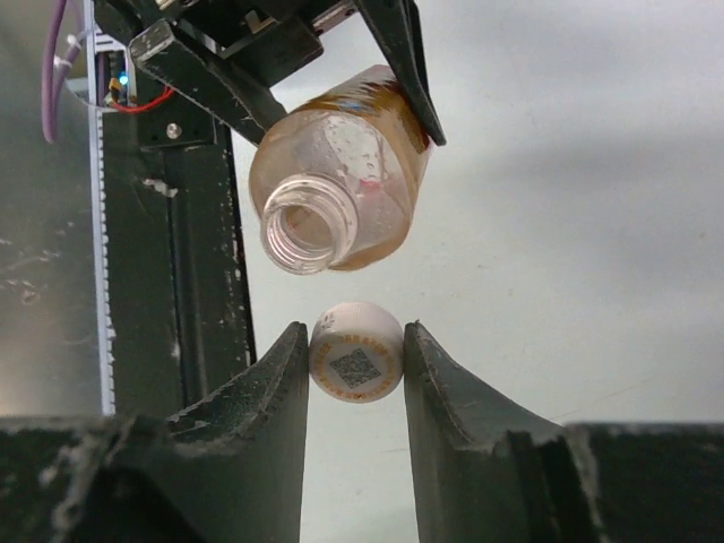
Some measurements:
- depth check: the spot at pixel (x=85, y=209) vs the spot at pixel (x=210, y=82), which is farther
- the spot at pixel (x=85, y=209)
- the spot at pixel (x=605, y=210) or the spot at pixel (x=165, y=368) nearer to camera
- the spot at pixel (x=165, y=368)
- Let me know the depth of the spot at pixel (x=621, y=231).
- 48.5 cm
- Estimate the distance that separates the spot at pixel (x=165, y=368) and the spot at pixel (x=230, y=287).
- 8.9 cm
